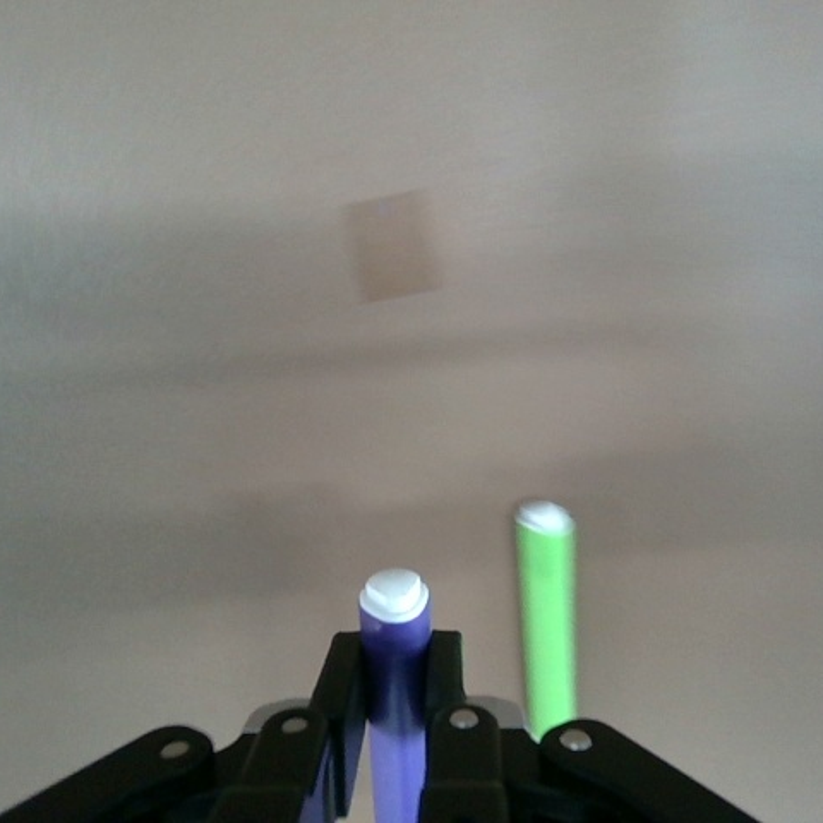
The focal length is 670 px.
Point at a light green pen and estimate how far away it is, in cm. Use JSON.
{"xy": [546, 619], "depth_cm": 23.3}
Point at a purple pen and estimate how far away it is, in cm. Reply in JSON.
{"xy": [395, 671], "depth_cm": 13.9}
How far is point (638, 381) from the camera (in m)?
0.21
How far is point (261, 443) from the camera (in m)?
0.21
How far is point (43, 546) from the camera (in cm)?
21.9
